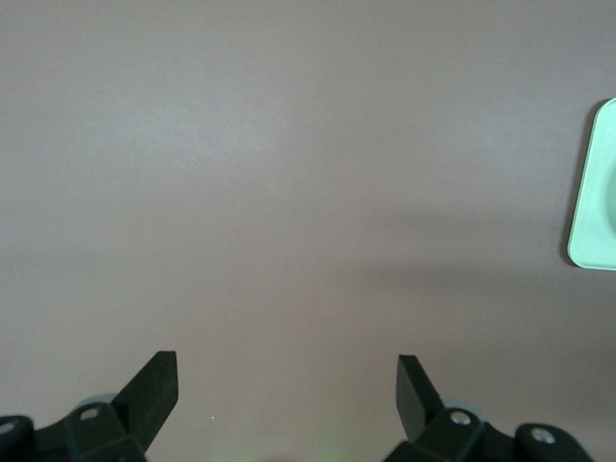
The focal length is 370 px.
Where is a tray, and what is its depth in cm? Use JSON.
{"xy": [595, 192], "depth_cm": 58.7}
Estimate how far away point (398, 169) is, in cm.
59.3
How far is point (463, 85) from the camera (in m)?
0.569
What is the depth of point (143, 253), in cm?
62.4
